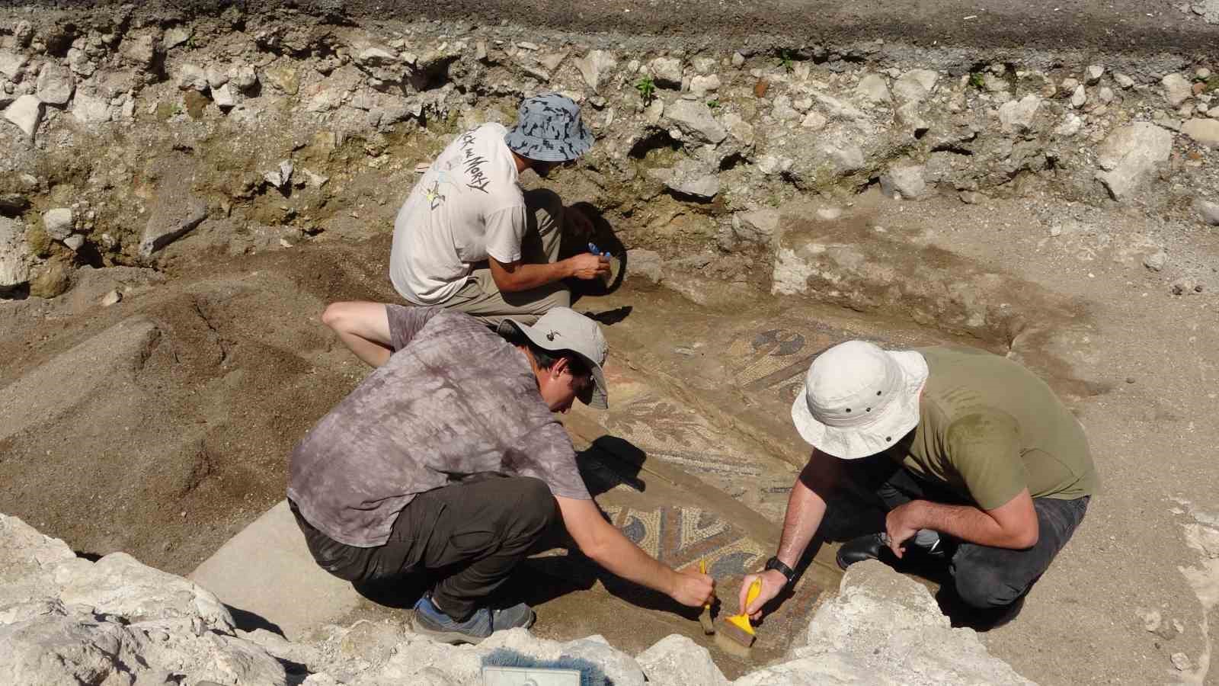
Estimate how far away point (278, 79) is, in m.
5.273
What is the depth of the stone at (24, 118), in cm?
492.6
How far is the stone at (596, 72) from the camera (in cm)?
498.4
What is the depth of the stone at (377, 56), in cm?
516.4
